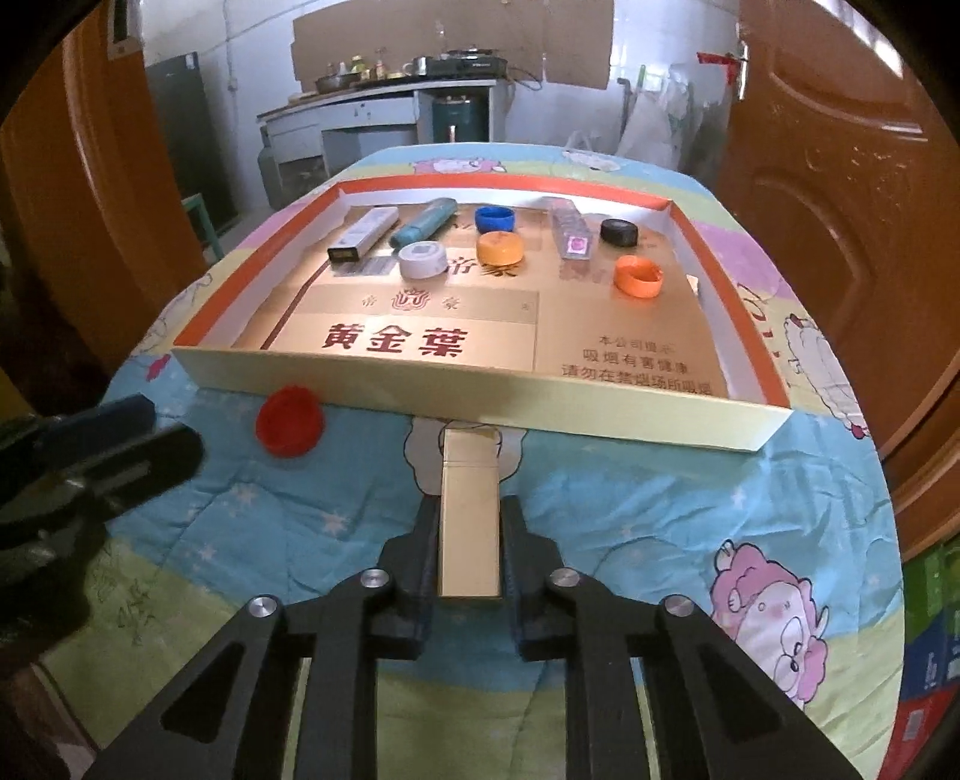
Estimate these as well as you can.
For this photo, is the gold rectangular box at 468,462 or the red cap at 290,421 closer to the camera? The gold rectangular box.
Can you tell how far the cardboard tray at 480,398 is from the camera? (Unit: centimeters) 13.7 centimeters.
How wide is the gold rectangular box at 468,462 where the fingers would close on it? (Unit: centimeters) 1.8 centimeters.
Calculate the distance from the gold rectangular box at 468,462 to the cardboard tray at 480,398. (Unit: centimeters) 2.8 centimeters.
